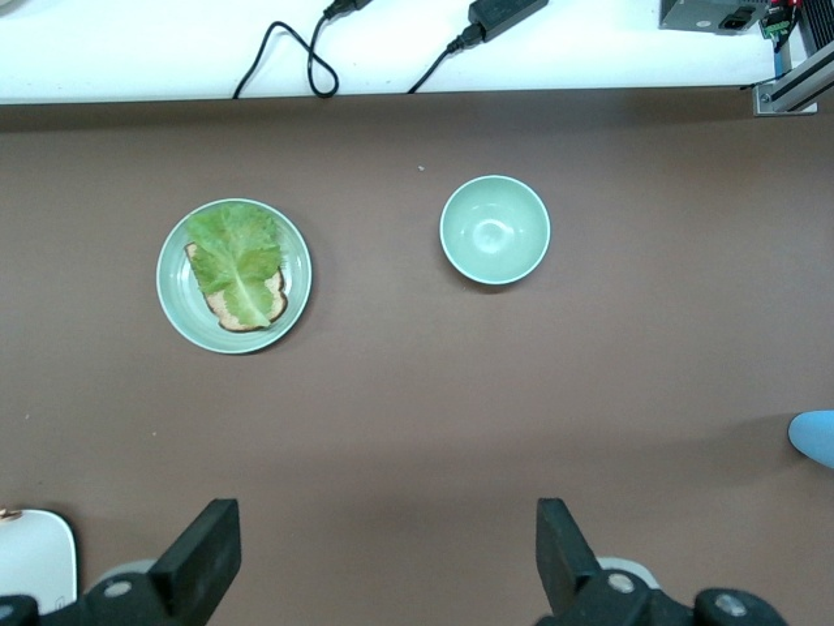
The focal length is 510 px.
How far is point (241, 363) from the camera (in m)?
0.662
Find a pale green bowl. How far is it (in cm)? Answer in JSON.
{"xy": [493, 221], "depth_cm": 65.6}
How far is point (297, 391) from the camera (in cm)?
66.0
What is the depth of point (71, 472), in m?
0.655
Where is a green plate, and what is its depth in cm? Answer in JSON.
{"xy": [186, 309], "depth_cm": 65.3}
